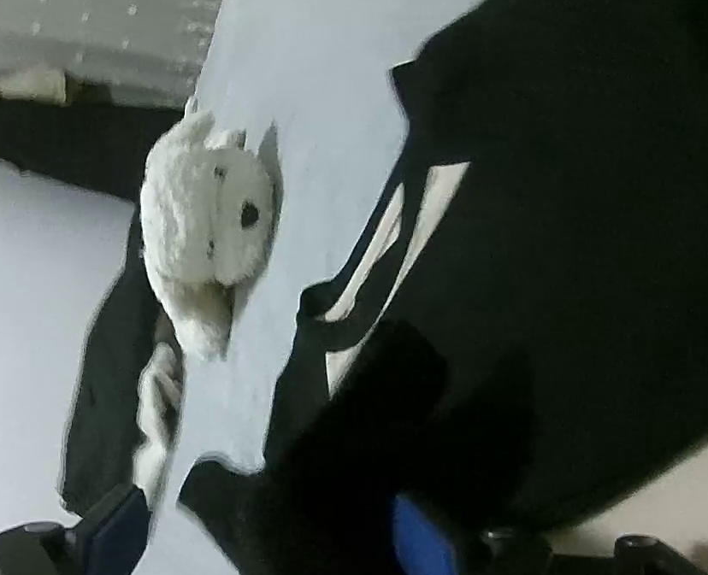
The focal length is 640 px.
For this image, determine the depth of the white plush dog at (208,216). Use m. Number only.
0.539
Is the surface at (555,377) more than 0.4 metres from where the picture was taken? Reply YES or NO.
NO
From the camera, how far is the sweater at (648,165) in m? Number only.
0.142
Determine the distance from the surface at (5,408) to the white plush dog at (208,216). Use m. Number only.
1.771
